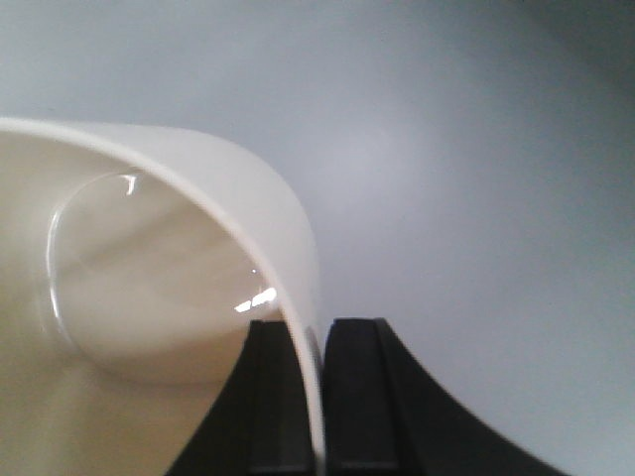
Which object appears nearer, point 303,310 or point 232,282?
point 303,310

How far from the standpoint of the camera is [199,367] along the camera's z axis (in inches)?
6.96

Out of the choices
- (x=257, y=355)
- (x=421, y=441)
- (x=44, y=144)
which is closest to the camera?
(x=421, y=441)

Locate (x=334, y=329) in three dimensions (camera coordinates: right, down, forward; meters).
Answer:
(0.004, 0.024, 0.107)

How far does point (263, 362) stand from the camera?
0.307ft

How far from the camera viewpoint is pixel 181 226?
0.17 metres

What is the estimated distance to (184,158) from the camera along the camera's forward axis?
12.3 cm

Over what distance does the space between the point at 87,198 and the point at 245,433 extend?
12.2 cm

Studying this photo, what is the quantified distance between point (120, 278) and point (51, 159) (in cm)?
4.7

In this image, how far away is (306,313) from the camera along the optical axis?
11.0 cm

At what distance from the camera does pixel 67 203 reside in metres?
0.17

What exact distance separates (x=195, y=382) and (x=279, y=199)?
0.14m

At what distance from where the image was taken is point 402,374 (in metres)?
0.09

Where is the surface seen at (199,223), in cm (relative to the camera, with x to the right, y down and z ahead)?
(-4.1, 0.1, 17.2)

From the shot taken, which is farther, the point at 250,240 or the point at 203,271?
the point at 203,271

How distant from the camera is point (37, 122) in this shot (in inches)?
15.15

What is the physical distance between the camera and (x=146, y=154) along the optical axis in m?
0.10

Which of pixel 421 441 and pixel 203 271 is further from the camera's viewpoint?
pixel 203 271

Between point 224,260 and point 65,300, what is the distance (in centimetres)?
5.9

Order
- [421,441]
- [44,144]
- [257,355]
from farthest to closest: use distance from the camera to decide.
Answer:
[44,144], [257,355], [421,441]

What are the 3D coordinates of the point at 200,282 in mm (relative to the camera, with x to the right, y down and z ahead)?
(-42, 22, 177)

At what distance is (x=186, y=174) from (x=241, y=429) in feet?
0.17
